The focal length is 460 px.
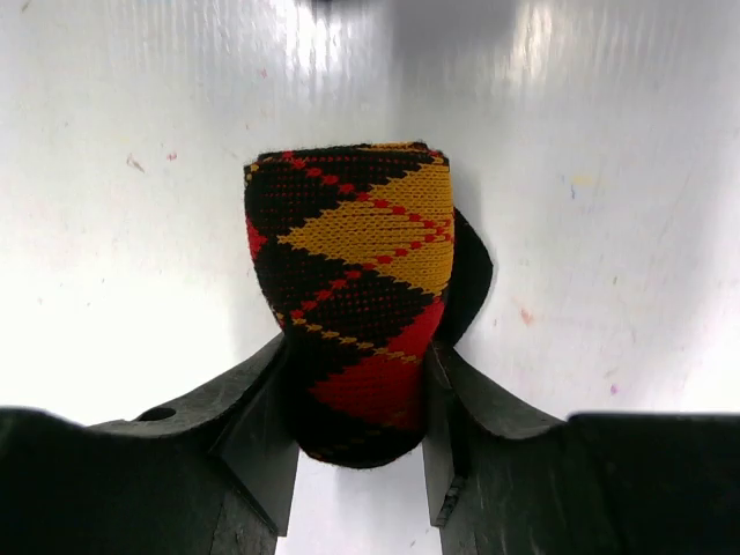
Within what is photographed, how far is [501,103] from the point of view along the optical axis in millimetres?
135

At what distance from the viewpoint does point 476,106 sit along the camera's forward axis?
0.137 m

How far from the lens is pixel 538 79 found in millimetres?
132

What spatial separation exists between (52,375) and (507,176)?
0.647 ft

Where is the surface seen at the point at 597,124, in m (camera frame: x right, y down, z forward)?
(0.064, -0.045, 0.134)

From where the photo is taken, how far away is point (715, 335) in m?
0.148

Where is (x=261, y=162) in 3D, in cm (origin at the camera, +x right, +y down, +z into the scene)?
(-2.7, -2.6, 10.3)

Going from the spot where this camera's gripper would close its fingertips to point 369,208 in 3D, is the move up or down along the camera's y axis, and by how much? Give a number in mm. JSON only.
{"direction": "up", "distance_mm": 33}

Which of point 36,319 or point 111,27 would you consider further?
point 36,319

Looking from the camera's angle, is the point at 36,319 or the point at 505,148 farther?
the point at 36,319

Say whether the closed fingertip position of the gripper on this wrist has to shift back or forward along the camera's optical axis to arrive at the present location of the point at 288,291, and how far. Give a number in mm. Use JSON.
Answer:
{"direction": "back", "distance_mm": 44}

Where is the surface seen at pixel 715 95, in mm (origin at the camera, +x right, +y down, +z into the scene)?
(95, -51, 127)

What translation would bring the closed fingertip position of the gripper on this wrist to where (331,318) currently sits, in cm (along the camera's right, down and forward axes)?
(-0.6, -0.9, -4.5)

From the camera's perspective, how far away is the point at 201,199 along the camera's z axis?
157 millimetres

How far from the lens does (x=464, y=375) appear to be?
98mm

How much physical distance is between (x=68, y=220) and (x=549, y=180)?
0.556ft

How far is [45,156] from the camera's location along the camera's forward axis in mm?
160

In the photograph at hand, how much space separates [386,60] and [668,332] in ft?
0.414

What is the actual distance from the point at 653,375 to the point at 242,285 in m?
0.148

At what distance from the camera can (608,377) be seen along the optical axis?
15.7 centimetres

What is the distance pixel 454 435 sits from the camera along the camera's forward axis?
2.57 inches

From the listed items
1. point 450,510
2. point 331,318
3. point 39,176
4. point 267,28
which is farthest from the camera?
point 39,176

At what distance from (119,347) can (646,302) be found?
0.640 ft

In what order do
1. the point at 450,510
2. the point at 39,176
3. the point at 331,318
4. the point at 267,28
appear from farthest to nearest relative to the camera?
the point at 39,176, the point at 267,28, the point at 331,318, the point at 450,510

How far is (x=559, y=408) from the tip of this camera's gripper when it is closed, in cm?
7.7

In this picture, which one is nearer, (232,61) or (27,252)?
(232,61)
